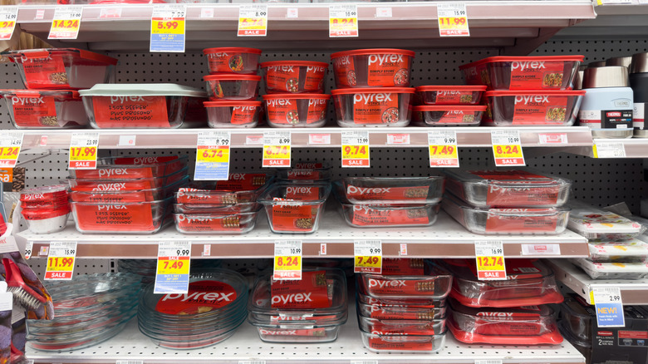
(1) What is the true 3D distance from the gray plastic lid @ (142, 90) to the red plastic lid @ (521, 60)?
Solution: 0.824 m.
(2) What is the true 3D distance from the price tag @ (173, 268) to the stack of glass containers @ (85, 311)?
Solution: 0.261 m.
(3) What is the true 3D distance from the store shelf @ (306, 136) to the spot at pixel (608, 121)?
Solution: 0.655 m.
